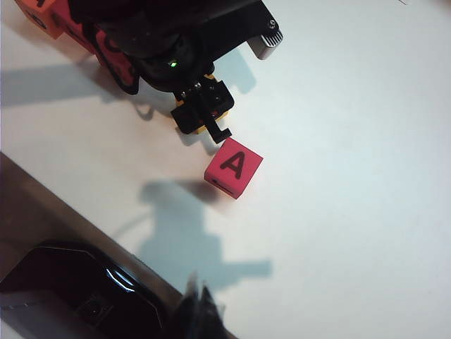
Prompt: Gripper-to-orange block located at [38, 10] alignment offset, please. (Unit: cm)
Response: Left: 23.2 centimetres, up: 4.1 centimetres.

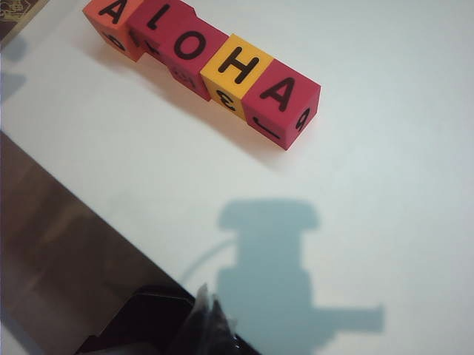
Prompt: Gripper-to-red block located at [196, 41] alignment offset, please. (Unit: cm)
Response: Left: 3.9 centimetres, up: 2.3 centimetres.

